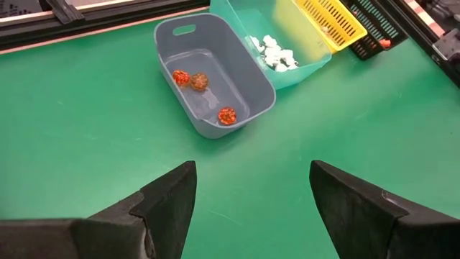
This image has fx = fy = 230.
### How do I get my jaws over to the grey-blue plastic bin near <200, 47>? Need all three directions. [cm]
5.8 to the left, 5.6 up, 26.5 forward

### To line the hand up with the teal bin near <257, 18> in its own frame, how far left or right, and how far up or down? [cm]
3.6 to the right, 10.6 up

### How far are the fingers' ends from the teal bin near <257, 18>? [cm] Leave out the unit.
39.3

